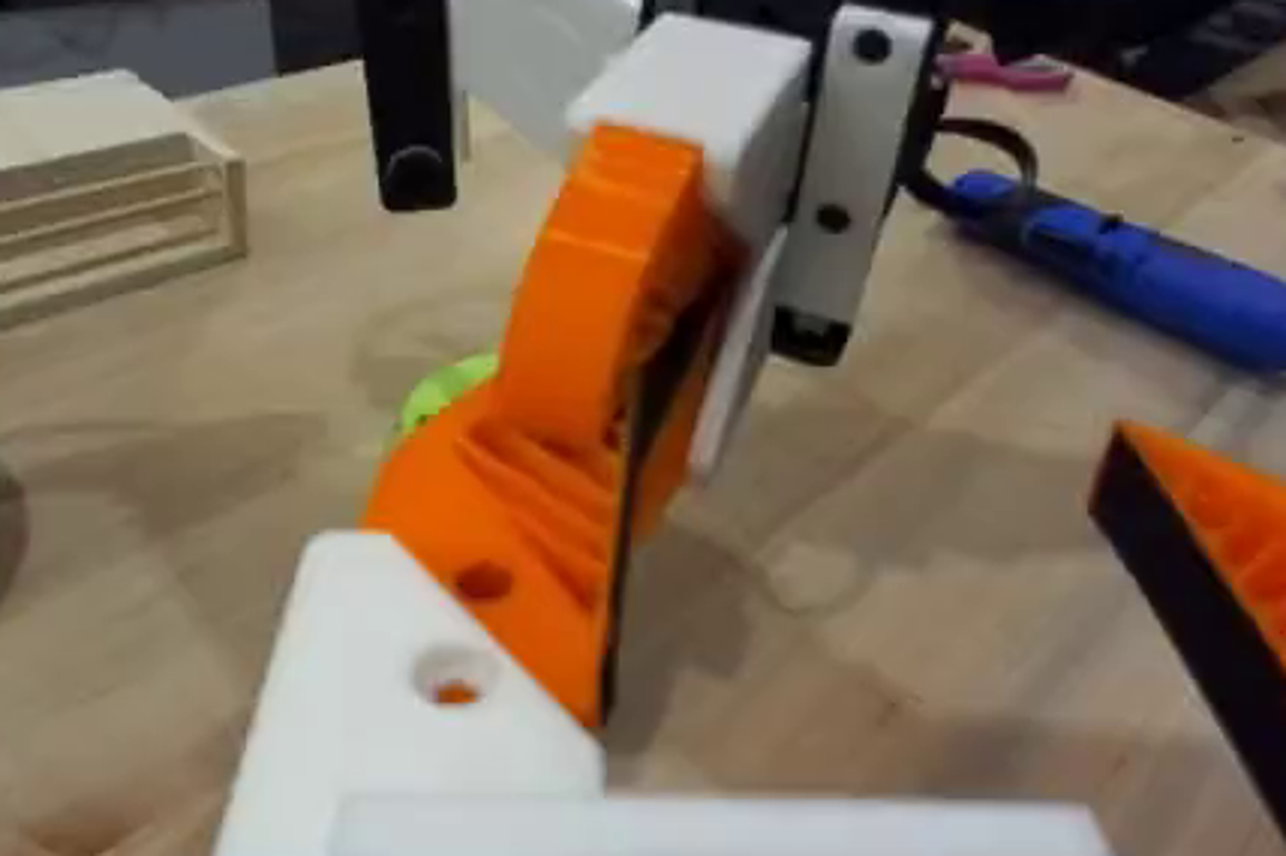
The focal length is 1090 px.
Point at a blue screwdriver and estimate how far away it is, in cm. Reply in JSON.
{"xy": [1197, 295], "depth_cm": 55.4}
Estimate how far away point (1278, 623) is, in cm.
13.0
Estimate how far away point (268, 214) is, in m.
0.554
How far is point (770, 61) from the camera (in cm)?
19.8
